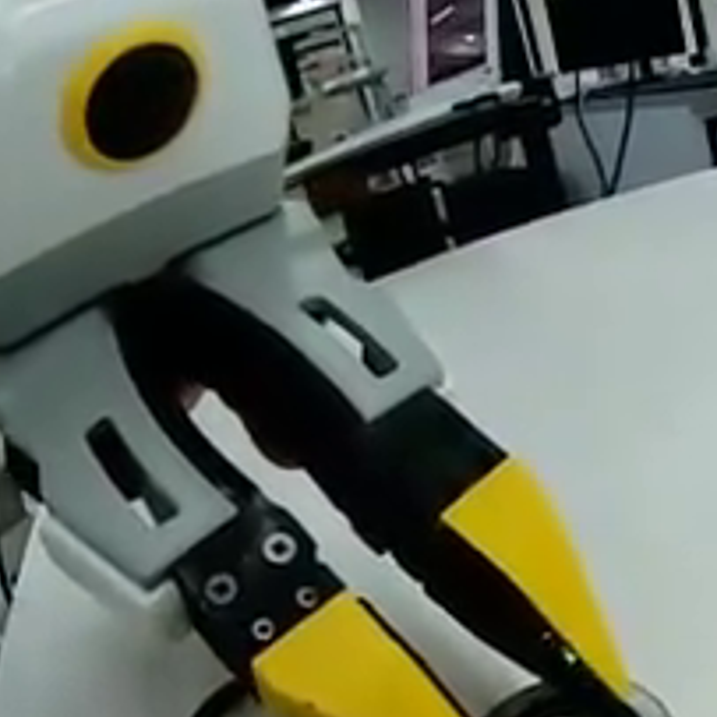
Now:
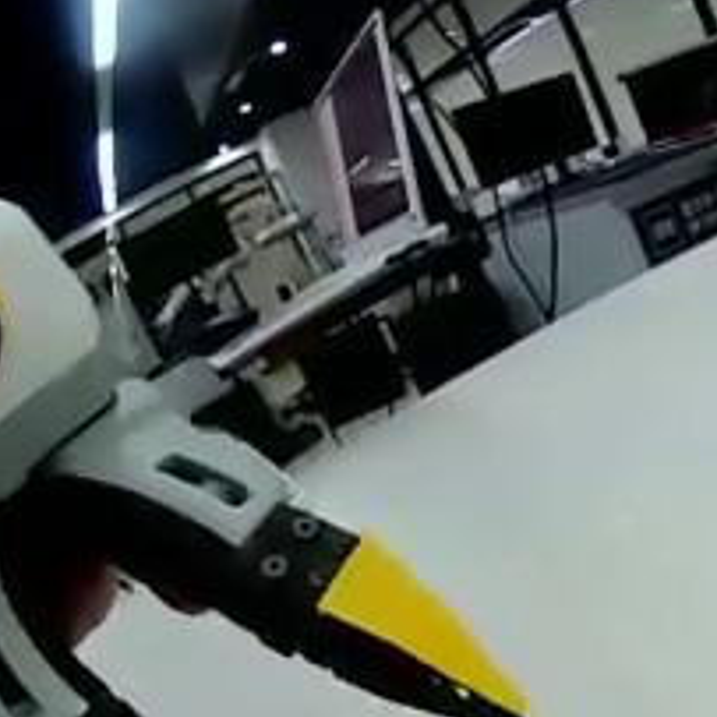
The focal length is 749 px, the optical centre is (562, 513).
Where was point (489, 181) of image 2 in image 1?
[569, 67]
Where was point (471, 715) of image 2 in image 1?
moved
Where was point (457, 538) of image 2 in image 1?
[480, 382]
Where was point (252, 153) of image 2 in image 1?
[333, 4]
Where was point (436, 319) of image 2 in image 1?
[491, 192]
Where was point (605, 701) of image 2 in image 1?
[613, 567]
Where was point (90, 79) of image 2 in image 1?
out of view
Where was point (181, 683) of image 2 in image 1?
hidden
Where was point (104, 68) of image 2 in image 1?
out of view
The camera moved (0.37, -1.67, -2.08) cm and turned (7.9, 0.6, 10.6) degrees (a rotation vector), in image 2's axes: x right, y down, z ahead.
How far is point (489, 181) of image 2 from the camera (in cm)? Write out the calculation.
Same point in image 1: (569, 67)
Lens distortion: too large to triangulate
Depth ≈ 245.7 cm
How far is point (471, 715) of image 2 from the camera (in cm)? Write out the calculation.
Same point in image 1: it moved, so can't triangulate
Depth ≈ 14.5 cm
